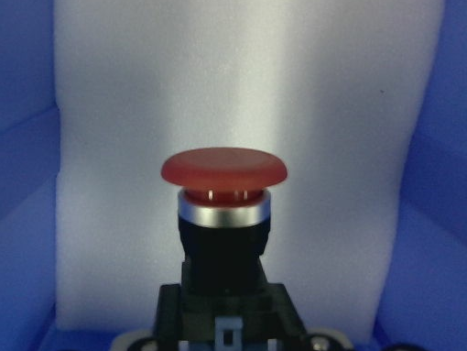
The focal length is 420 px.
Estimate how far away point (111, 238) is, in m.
0.229
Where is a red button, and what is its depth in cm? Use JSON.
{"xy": [223, 174], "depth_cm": 13.1}
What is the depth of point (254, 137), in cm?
21.3
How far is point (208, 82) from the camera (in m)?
0.207
